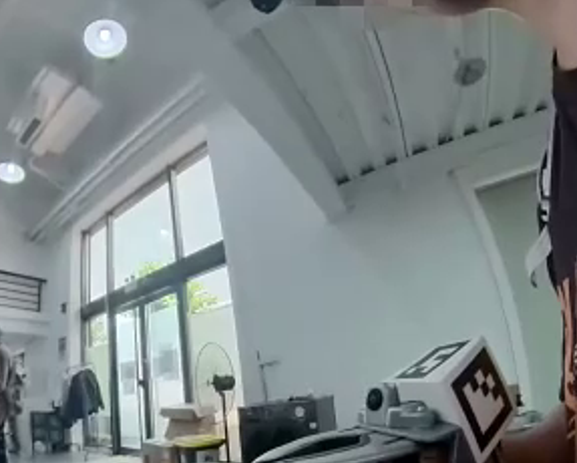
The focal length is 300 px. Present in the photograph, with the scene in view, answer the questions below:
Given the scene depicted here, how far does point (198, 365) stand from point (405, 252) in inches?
101.90

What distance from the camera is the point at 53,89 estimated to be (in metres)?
3.540

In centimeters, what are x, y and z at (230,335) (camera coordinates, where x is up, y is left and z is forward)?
(-120.0, 63.4, 341.0)

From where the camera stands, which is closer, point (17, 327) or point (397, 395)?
point (397, 395)

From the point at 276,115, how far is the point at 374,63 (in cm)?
73.3

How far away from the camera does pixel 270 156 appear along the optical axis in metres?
3.655

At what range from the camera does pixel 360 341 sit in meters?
2.626

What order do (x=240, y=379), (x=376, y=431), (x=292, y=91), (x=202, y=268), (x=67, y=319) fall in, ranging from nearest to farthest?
(x=376, y=431) < (x=292, y=91) < (x=240, y=379) < (x=202, y=268) < (x=67, y=319)

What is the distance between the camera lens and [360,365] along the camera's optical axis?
2.547 meters

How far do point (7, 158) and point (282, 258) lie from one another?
569.5 cm

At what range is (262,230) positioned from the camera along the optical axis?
3.354 meters

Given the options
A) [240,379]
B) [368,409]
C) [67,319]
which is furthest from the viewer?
[67,319]

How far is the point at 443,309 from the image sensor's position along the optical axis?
2493mm

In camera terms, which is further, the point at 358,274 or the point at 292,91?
the point at 358,274

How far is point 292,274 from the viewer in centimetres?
306.3

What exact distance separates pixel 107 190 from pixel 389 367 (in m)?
4.992

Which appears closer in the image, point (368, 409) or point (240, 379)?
point (368, 409)

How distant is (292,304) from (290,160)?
53.48 inches

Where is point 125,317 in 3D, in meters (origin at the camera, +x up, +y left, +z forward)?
(-1.316, 2.554, 4.247)

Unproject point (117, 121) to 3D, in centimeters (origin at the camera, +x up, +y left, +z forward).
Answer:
(200.2, 265.8, 461.2)

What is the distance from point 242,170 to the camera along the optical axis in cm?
375.6

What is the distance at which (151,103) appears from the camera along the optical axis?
15.136ft

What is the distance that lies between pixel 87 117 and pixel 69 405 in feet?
15.514
